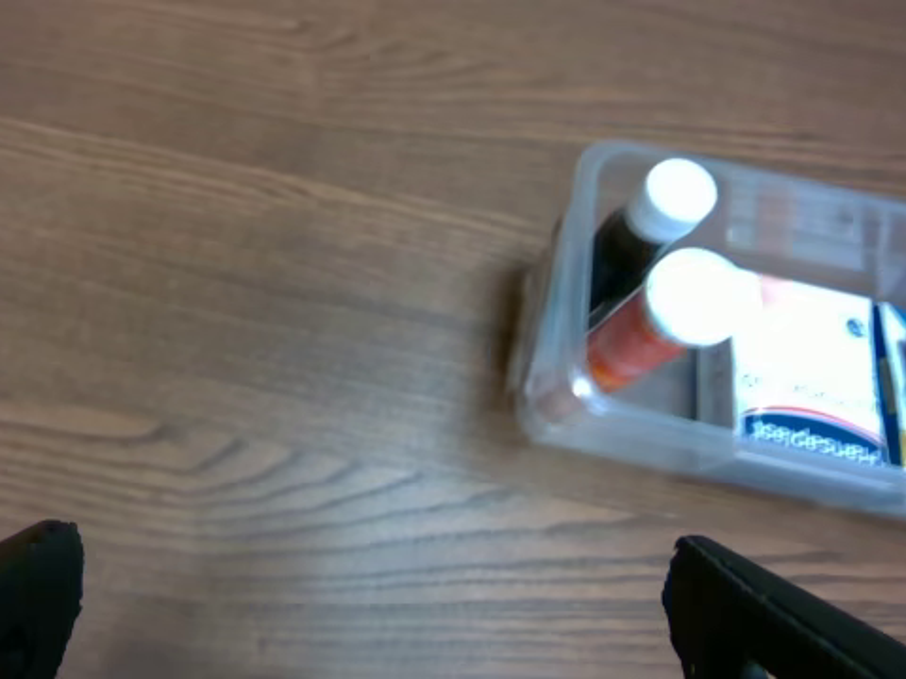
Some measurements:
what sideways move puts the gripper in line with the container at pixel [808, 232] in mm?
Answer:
217 mm to the right
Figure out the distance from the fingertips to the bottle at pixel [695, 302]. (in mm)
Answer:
162 mm
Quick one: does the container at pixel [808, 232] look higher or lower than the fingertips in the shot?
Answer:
higher
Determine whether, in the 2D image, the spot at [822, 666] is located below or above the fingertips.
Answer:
below
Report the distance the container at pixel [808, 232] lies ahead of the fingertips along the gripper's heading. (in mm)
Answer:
225 mm
